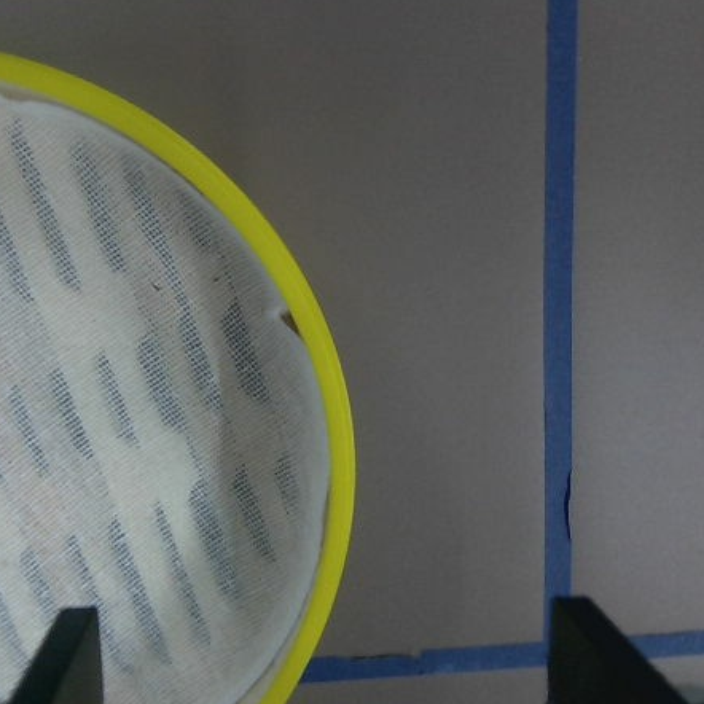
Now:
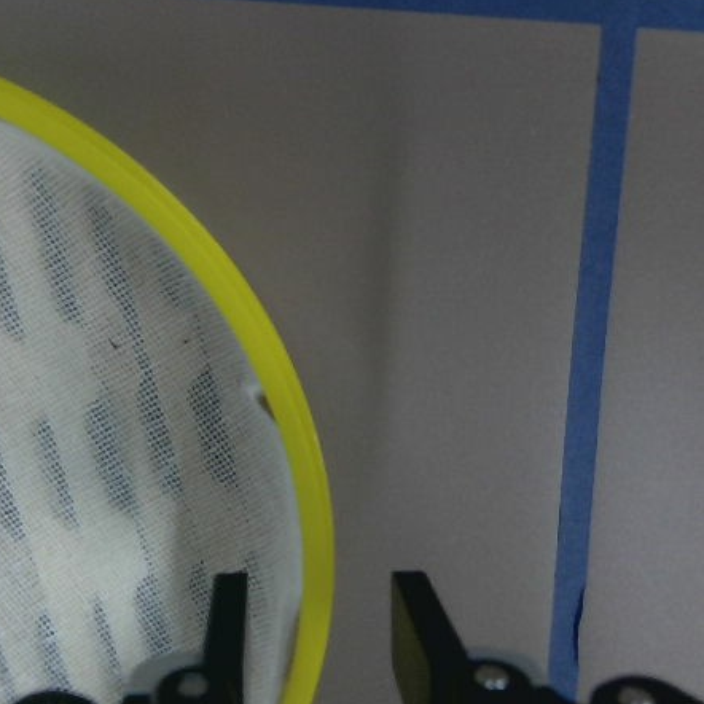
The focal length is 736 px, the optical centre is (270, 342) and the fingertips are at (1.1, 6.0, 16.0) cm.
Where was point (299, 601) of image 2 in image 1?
[328, 485]
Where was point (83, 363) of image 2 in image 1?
[132, 305]
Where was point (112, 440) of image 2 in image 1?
[161, 368]
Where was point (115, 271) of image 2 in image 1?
[153, 225]
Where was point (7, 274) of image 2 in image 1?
[63, 235]
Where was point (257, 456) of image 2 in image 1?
[283, 371]
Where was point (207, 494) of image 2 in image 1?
[243, 407]
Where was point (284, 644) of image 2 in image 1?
[317, 523]
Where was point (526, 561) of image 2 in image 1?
[519, 453]
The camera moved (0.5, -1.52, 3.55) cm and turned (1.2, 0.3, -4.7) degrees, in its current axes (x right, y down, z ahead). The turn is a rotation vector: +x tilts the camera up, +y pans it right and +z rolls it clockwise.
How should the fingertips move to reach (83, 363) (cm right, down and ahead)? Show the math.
Same point in image 1: (132, 305)
Lens distortion: small
Without the rotation = (132, 305) rotated by (-1.2, -0.3, 4.7) degrees = (131, 309)
Parallax in y = 309 - 363 = -54 px
Pixels from centre = 309 - 342 = -33 px
Depth = (focal length × move down - pixels from centre × move ahead) / parallax = (736 × (-1.52) - (-33) × 3.55) / (-54) = (-1118.72 - (-117.15)) / (-54) = -1001.57 / (-54) = 18.5 cm
Right of the camera = (x - centre x) × depth / focal length = (83 - 270) × 18.5 / 736 = -4.7 cm
Down from the camera = (y - centre y) × depth / focal length = (363 - 342) × 18.5 / 736 = 0.5 cm
Offset = (right, down, depth) - fingertips = (-4.7, 0.5, 18.5) - (1.1, 6.0, 16.0) = (-5.8, -5.5, 2.5) cm
Is that point where the fingertips would close? no
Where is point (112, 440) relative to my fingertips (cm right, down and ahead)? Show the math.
Same point in image 1: (161, 368)
Lens distortion: small
Without the rotation = (161, 368) rotated by (-1.2, -0.3, 4.7) degrees = (155, 374)
Parallax in y = 374 - 440 = -66 px
Pixels from centre = 374 - 342 = 32 px
Depth = (focal length × move down - pixels from centre × move ahead) / parallax = (736 × (-1.52) - 32 × 3.55) / (-66) = (-1118.72 - 113.6) / (-66) = -1232.32 / (-66) = 18.7 cm
Right of the camera = (x - centre x) × depth / focal length = (112 - 270) × 18.7 / 736 = -4.0 cm
Down from the camera = (y - centre y) × depth / focal length = (440 - 342) × 18.7 / 736 = 2.5 cm
Offset = (right, down, depth) - fingertips = (-4.0, 2.5, 18.7) - (1.1, 6.0, 16.0) = (-5.1, -3.5, 2.7) cm
Is that point where the fingertips would close? no
